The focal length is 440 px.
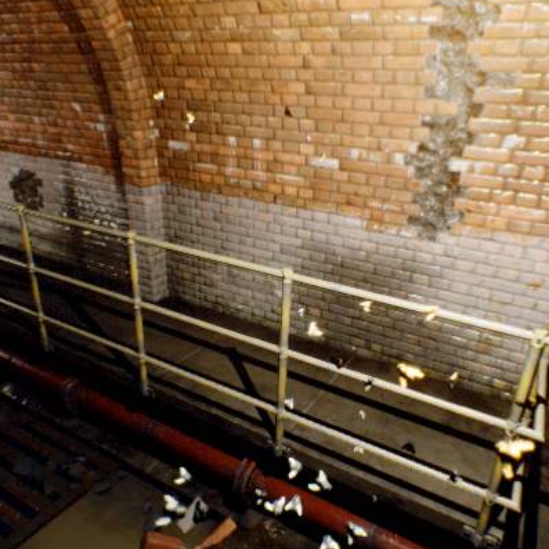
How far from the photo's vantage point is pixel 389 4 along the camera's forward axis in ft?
9.40

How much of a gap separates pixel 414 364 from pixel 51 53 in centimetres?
476

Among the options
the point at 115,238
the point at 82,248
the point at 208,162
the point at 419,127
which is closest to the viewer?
the point at 419,127

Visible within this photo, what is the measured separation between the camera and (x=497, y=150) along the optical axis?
298 centimetres

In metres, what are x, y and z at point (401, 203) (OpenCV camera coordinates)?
(1.01, -0.55, 3.46)

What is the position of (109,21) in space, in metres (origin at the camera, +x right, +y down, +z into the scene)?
(-1.38, -2.12, 3.91)

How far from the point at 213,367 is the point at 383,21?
291cm

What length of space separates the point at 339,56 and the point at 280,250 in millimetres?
1720

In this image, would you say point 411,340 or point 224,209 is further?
point 224,209

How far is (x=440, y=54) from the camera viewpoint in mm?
2894

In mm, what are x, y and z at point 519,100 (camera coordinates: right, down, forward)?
(1565, -1107, 2791)

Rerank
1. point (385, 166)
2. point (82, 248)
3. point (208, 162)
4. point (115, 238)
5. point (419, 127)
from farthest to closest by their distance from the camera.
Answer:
1. point (82, 248)
2. point (115, 238)
3. point (208, 162)
4. point (385, 166)
5. point (419, 127)

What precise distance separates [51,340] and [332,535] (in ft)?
9.79

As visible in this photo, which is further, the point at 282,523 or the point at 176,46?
the point at 176,46

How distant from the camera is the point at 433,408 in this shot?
3.37 metres

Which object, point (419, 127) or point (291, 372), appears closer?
point (419, 127)

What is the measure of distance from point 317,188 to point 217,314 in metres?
1.83

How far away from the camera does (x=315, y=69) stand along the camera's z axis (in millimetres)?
3396

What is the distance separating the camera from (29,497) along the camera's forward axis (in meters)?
3.68

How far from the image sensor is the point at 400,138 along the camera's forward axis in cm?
330

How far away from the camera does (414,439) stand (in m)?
3.04

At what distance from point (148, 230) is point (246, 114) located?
1.66m

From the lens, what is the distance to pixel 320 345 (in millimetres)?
4264
